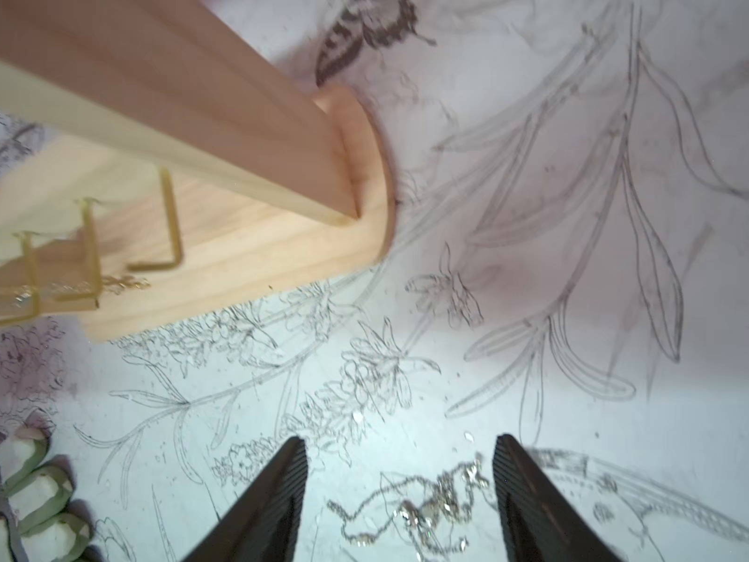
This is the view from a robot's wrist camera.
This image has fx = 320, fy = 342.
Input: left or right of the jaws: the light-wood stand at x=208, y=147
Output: left
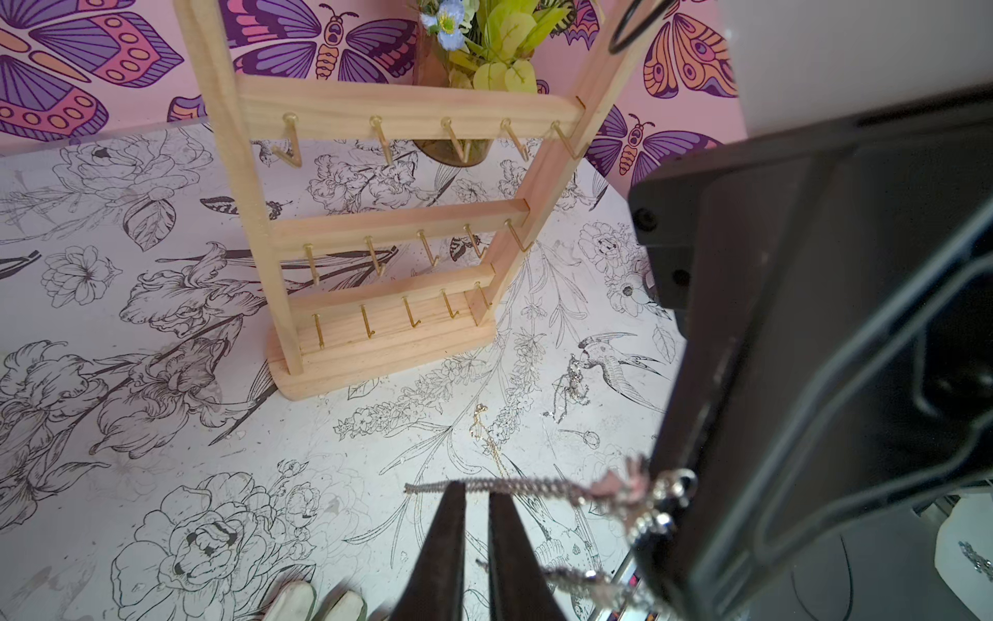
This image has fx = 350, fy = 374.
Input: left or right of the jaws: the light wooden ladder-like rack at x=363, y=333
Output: left
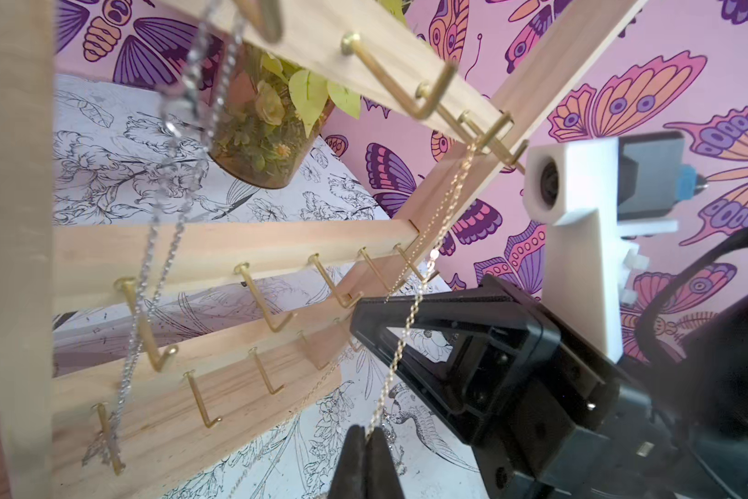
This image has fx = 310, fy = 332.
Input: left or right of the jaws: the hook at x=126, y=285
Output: left
